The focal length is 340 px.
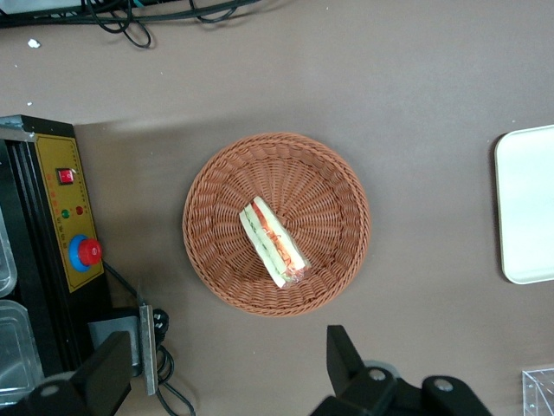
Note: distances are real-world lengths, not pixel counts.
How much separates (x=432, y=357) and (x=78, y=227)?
0.649 metres

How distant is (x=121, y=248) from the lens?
0.587 m

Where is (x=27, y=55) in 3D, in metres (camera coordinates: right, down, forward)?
(-0.409, -0.255, 0.543)

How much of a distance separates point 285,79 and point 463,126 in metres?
0.305

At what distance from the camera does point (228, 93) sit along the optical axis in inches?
21.64

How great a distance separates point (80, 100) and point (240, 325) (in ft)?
1.545

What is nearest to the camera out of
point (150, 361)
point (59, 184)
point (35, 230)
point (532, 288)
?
point (35, 230)

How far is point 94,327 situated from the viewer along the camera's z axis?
500mm

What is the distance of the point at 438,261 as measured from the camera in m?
0.587

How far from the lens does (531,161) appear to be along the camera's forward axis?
0.560 meters

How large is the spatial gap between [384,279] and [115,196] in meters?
0.490

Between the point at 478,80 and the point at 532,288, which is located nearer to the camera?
the point at 478,80

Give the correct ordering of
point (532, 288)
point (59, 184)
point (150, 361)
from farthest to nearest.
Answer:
point (532, 288)
point (150, 361)
point (59, 184)

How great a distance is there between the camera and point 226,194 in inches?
21.95

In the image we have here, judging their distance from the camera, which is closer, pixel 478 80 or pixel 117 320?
pixel 117 320

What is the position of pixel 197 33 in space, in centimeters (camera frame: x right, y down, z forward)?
(-13.1, -28.8, 53.7)

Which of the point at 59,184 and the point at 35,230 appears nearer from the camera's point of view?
the point at 35,230

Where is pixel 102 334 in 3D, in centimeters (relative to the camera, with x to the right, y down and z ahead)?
(-26.7, 18.5, 50.3)

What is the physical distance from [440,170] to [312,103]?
0.243m

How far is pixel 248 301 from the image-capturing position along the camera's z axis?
554mm

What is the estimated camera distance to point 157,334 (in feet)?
1.907

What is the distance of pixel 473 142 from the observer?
558 millimetres

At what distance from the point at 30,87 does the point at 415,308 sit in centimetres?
75.5
